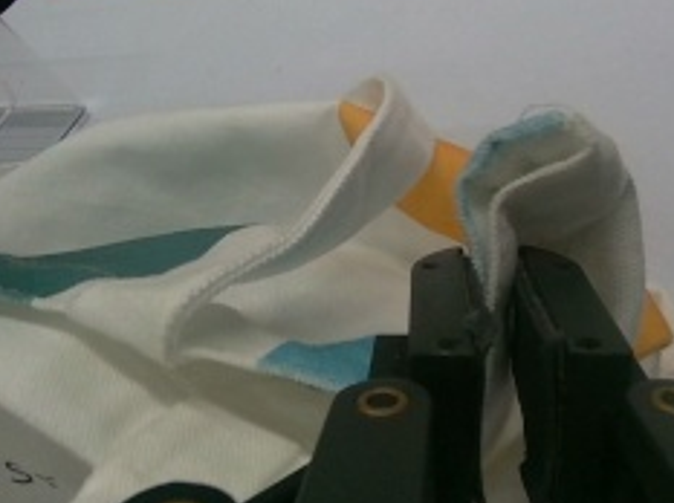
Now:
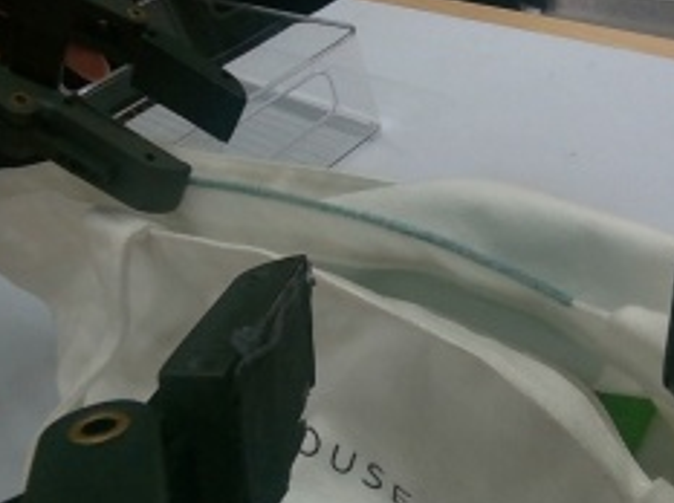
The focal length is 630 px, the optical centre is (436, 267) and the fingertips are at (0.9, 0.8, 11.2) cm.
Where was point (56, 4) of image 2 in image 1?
out of view
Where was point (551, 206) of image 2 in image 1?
[194, 119]
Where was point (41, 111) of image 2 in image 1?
out of view
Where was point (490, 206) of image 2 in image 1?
[132, 142]
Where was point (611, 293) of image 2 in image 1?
[287, 186]
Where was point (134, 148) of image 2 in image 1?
out of view
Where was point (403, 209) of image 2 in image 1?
[22, 189]
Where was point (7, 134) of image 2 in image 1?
out of view
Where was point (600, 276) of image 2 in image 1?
[267, 169]
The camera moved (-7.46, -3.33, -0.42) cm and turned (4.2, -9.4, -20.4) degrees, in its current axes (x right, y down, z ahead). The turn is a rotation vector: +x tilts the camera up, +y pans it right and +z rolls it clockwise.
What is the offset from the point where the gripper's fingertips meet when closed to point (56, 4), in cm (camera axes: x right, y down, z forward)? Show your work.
In image 1: out of view, so can't triangulate
Depth ≈ 22.1 cm
Right of the camera ≈ -13.5 cm
Down from the camera ≈ -9.3 cm
From the fingertips = (right, down, depth) - fingertips = (-13.5, -9.3, 22.1) - (0.9, 0.8, 11.2) = (-14.4, -10.1, 10.9) cm
Would closing now pinch that exact spot? no
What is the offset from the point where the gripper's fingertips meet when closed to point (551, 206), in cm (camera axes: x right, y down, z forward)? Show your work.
In image 1: (194, 119)
Lens distortion: small
Corrected for the turn = (194, 119) rotated by (-4.2, 9.4, 20.4) degrees = (362, 118)
Shift in x = 362 - 551 = -189 px
Pixels from centre = 362 - 436 = -74 px
Depth = (focal length * move right - pixels from centre * move ahead) / shift = (630 * (-7.46) - (-74) * (-0.42)) / (-189) = (-4699.8 - 31.08) / (-189) = -4730.88 / (-189) = 25.0 cm
Right of the camera = (x - centre x) * depth / focal length = (551 - 436) * 25.0 / 630 = 4.6 cm
Down from the camera = (y - centre y) * depth / focal length = (206 - 267) * 25.0 / 630 = -2.4 cm
From the fingertips = (right, down, depth) - fingertips = (4.6, -2.4, 25.0) - (0.9, 0.8, 11.2) = (3.7, -3.2, 13.8) cm
Would closing now pinch that exact spot? no
